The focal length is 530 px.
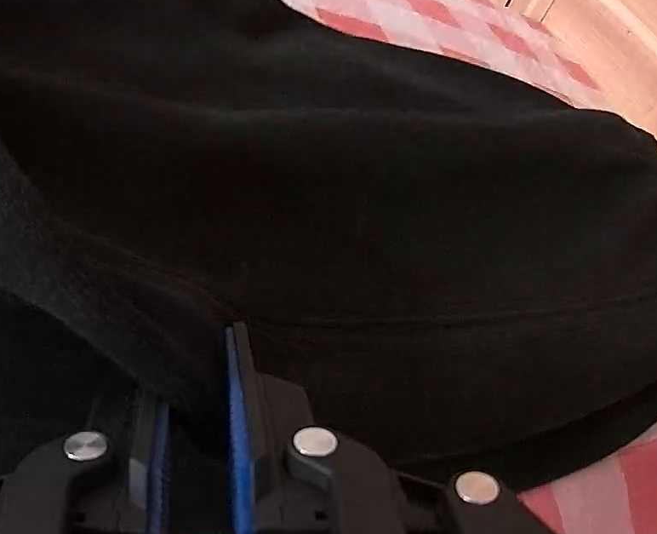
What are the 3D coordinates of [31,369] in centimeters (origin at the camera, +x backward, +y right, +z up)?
(-12.9, -8.2, -3.1)

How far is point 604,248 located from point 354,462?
0.254 metres

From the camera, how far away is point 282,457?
82 millimetres

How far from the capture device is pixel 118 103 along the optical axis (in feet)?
0.579

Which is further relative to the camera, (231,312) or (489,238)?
(489,238)

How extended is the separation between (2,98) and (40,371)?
0.341 feet

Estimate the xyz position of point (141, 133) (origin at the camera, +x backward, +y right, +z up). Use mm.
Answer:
(-173, -65, 47)

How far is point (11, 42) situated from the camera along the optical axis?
19.5 centimetres

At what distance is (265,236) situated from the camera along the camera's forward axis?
0.589 ft

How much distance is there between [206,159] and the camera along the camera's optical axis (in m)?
0.179

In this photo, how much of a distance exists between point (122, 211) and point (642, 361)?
0.258m

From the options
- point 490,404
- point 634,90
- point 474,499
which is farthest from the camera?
point 634,90

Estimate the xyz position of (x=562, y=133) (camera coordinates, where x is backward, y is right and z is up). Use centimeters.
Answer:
(-28.9, 14.5, 7.5)

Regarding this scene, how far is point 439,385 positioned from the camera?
0.184m

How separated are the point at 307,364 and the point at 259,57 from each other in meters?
0.160

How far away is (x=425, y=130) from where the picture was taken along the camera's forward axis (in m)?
0.227

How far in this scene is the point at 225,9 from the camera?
25.5 centimetres

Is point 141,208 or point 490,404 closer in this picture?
point 141,208

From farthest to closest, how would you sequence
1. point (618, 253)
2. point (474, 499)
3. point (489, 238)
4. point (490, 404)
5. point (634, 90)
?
point (634, 90)
point (618, 253)
point (489, 238)
point (490, 404)
point (474, 499)

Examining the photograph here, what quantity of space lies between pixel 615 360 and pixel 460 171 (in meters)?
0.124

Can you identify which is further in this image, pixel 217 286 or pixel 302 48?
pixel 302 48

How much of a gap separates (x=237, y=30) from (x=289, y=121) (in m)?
0.089

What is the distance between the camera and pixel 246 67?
0.240m
